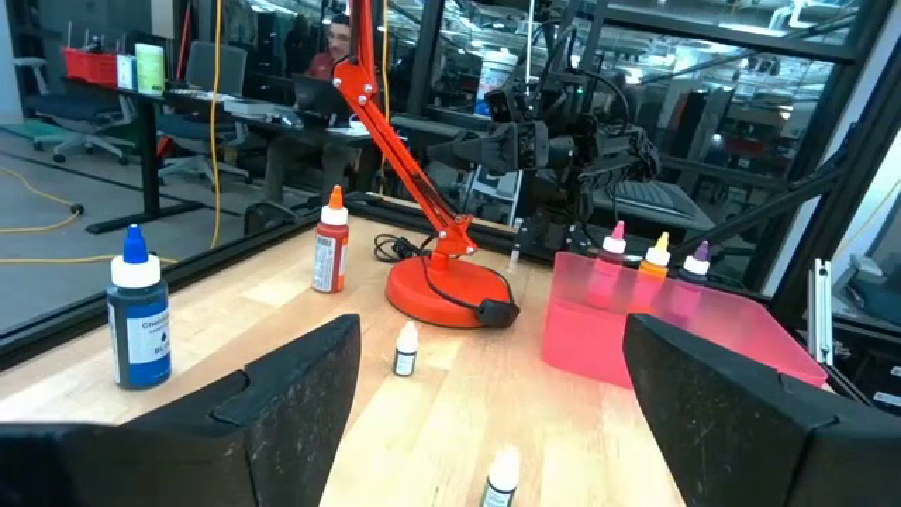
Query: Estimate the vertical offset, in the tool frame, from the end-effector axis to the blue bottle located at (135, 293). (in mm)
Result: Move 70 millimeters down.
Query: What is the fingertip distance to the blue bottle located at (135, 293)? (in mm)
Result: 296 millimeters away.
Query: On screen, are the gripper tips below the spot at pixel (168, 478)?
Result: No.
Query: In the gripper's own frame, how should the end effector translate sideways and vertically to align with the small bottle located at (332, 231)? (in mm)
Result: It's 143 millimeters left and 85 millimeters down.
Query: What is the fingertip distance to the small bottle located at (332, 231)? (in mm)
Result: 409 millimeters away.
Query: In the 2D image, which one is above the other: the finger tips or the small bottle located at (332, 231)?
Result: The small bottle located at (332, 231) appears above the finger tips in the 2D image.
